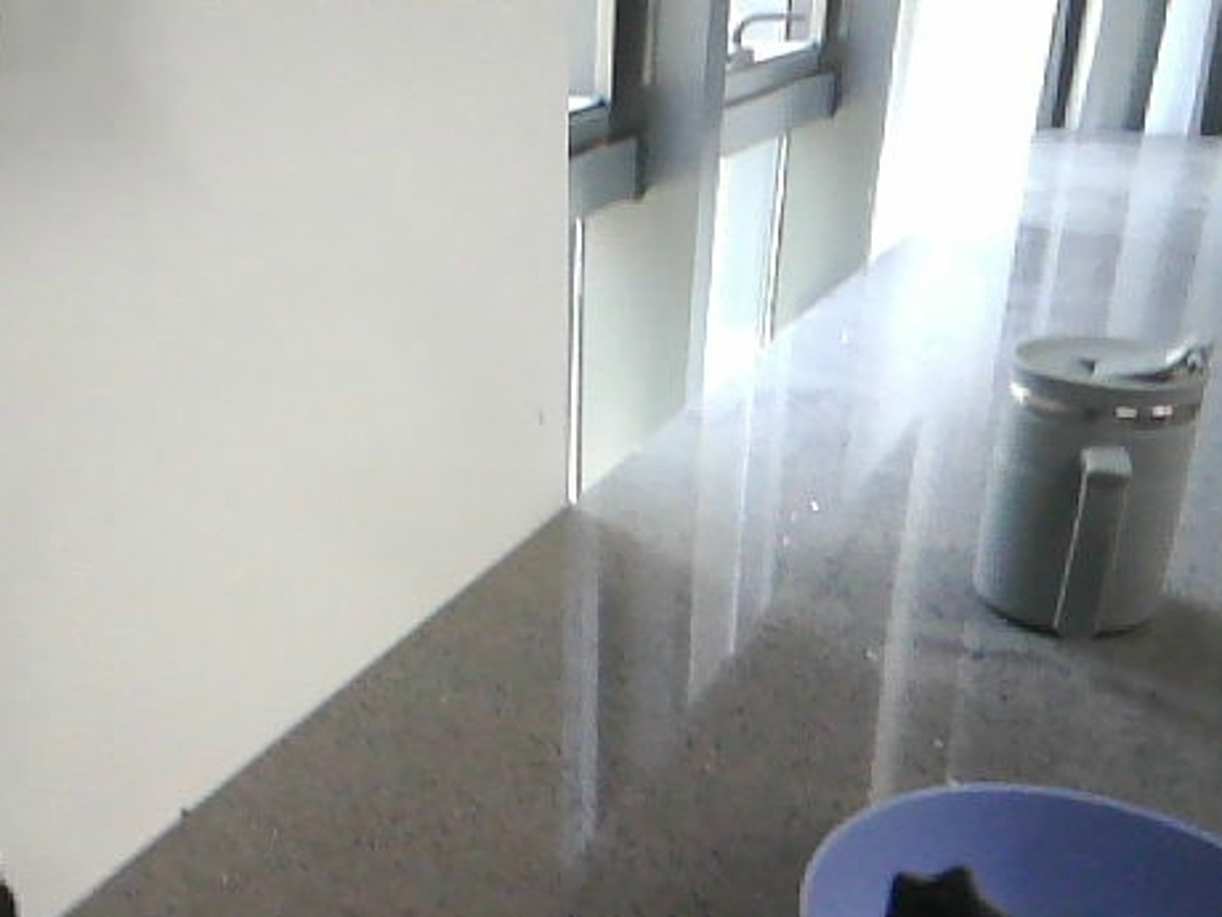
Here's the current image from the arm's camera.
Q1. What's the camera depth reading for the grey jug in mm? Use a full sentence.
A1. As far as I can tell, the grey jug is 603 millimetres from the camera.

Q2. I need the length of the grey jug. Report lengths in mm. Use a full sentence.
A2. The overall length of the grey jug works out to 147 millimetres.

